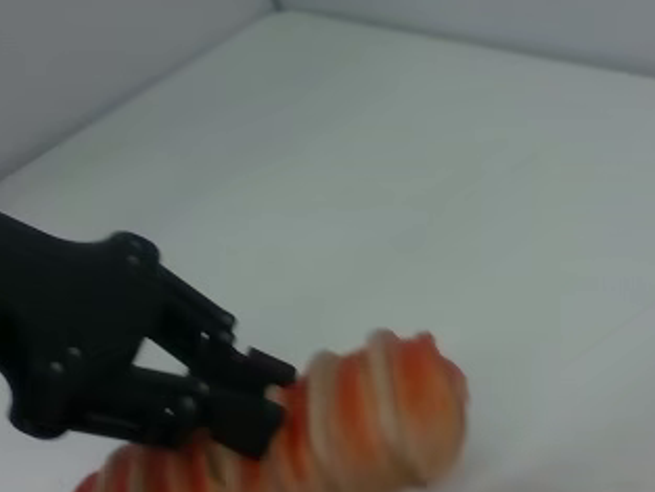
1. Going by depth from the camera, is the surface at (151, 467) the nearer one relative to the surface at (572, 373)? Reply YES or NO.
YES
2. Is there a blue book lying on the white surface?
No, there is no book.
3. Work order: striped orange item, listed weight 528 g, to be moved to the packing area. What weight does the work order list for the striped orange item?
The work order lists a weight of 528 g.
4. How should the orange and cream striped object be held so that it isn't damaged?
Gently, without squeezing hard
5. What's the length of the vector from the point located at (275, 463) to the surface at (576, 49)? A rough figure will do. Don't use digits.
Three hundred sixty-three millimetres
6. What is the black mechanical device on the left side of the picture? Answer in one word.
Gripper
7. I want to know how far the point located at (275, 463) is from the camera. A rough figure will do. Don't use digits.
Three hundred ninety-six millimetres
